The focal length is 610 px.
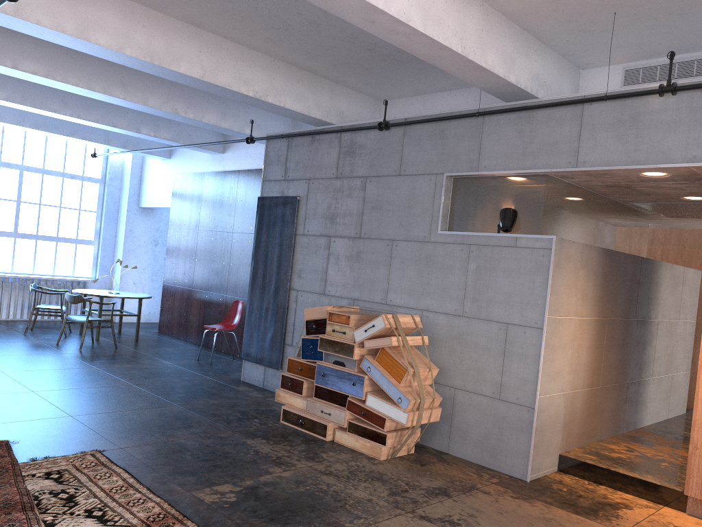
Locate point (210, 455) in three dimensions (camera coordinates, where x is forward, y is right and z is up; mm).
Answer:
(5101, -1394, -1498)

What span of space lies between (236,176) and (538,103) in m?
6.39

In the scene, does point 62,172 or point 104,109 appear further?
point 62,172

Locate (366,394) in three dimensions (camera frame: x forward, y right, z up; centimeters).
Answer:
(569, -10, -110)

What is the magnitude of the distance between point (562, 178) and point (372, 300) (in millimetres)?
2370

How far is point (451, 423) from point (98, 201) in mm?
10170

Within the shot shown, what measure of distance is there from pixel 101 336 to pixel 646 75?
31.0 ft

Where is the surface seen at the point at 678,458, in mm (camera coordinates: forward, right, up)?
(5962, 2963, -1778)

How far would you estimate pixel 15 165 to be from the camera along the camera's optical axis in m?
11.7

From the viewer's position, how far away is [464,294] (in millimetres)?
5859

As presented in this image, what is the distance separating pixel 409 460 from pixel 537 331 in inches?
64.7

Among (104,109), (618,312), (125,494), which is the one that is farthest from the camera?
(104,109)

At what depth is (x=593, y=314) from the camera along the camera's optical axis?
595cm

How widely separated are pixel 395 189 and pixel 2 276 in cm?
881

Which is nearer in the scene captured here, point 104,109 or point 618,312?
point 618,312

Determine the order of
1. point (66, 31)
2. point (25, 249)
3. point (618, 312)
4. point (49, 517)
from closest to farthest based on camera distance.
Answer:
point (49, 517) → point (66, 31) → point (618, 312) → point (25, 249)

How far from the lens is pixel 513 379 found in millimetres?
5429

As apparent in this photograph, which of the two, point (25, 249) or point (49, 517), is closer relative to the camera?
point (49, 517)

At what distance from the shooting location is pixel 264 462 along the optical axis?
5.07 metres

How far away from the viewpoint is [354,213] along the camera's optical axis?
697cm

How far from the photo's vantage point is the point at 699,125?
14.8 feet

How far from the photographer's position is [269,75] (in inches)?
272

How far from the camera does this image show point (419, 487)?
485 centimetres
